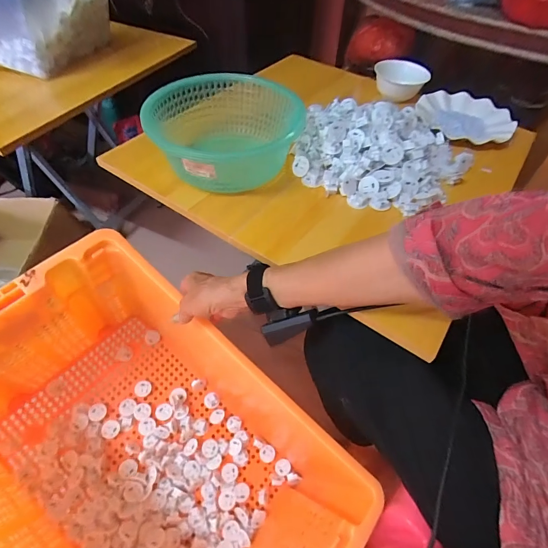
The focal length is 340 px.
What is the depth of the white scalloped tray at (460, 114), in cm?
66.7
